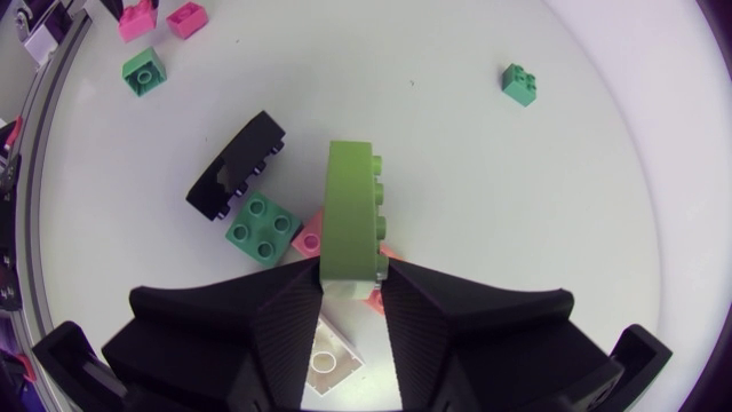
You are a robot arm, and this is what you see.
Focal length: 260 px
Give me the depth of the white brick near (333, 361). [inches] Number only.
4.5
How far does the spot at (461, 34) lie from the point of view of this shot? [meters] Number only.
0.227
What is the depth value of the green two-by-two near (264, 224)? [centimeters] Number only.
12.9
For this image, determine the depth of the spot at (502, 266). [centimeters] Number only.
16.2
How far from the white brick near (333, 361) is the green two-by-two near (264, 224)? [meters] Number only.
0.080
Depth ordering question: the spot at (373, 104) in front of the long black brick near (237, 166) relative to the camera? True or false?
false
